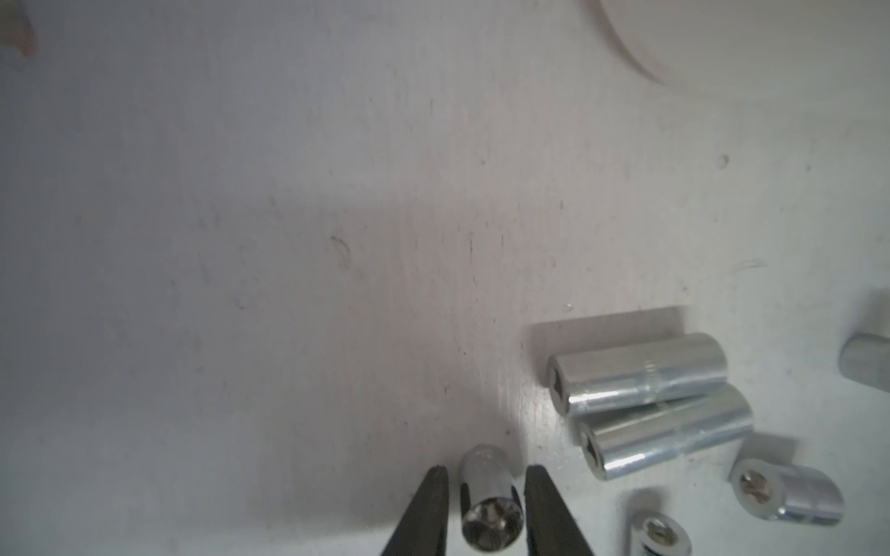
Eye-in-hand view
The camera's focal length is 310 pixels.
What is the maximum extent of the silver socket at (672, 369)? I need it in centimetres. 5.1
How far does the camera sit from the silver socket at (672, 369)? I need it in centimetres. 8.8
